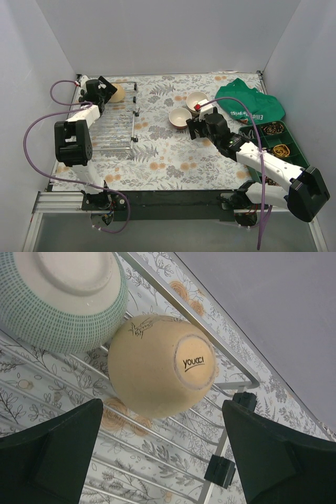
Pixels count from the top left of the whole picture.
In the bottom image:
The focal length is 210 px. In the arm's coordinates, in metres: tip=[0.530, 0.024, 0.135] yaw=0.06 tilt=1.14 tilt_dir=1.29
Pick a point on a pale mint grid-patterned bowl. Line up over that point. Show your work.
Pale mint grid-patterned bowl: at (57, 300)
Spot straight below the gripper: (130, 406)
Gap right in the image ≈ -0.070 m
Gap up in the image ≈ 0.070 m
Image right, in the arm's axes = (cos(yaw), sin(yaw)) = (cos(0.06), sin(0.06)) = (0.998, 0.060)
Image up, in the arm's axes = (-sin(yaw), cos(yaw)) = (-0.060, 0.998)
Move = gap right × image right + gap up × image up = -0.070 × (0.998, 0.060) + 0.070 × (-0.060, 0.998) = (-0.074, 0.066) m
Target = tip + move = (0.530, 0.024) + (-0.074, 0.066) = (0.456, 0.090) m
Distance to move = √((-0.074)² + 0.066²) = 0.099 m
Lined up already (within 0.02 m)? 0.099 ≥ 0.02, so no
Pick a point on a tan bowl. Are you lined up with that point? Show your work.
Tan bowl: at (152, 367)
Spot straight below the gripper: (130, 406)
Gap right in the image ≈ 0.000 m
Gap up in the image ≈ 0.030 m
Image right, in the arm's axes = (cos(yaw), sin(yaw)) = (cos(0.06), sin(0.06)) = (0.998, 0.060)
Image up, in the arm's axes = (-sin(yaw), cos(yaw)) = (-0.060, 0.998)
Move = gap right × image right + gap up × image up = 0.000 × (0.998, 0.060) + 0.030 × (-0.060, 0.998) = (-0.002, 0.030) m
Target = tip + move = (0.530, 0.024) + (-0.002, 0.030) = (0.528, 0.054) m
Distance to move = √((-0.002)² + 0.030²) = 0.030 m
Lined up (within 0.02 m)? 0.030 ≥ 0.02, so no
